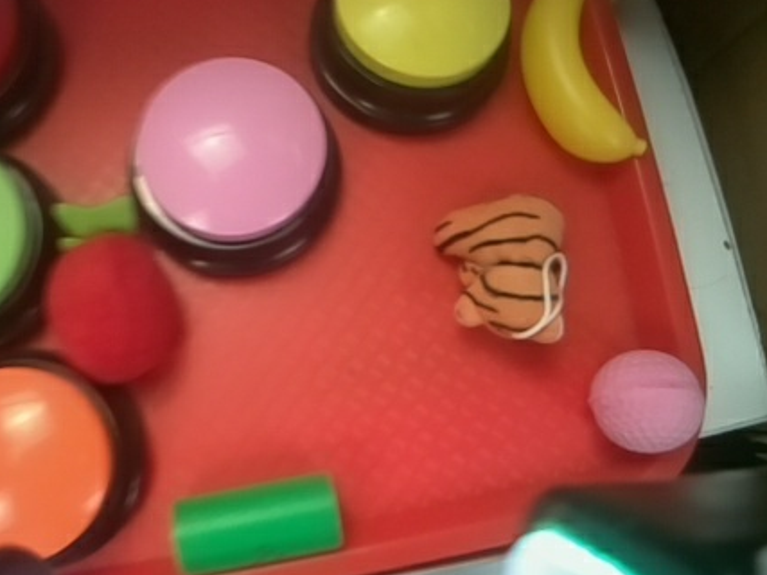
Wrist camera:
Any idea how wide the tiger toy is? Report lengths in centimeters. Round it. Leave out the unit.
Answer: 4
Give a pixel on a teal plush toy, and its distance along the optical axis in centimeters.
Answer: Not in view.
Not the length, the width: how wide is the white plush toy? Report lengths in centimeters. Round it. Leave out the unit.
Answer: Not in the image.
